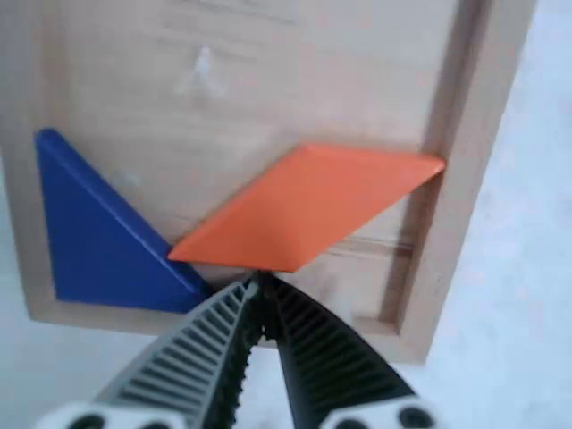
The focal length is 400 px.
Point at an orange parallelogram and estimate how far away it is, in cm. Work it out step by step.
Position in the image: (313, 206)
Opposite edges: (275, 163), (331, 245)
Apparent size = sqrt((331 - 275)^2 + (245 - 163)^2) = 99 px
Real size: about 2.8 cm
Distance from the camera = focal length * real size / apparent size = 400 * 2.8 / 99 = 11.3 cm
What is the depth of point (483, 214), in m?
0.11
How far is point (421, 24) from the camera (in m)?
0.10
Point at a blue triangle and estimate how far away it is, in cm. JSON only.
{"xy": [99, 242], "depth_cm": 11.3}
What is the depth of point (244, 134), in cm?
10.6
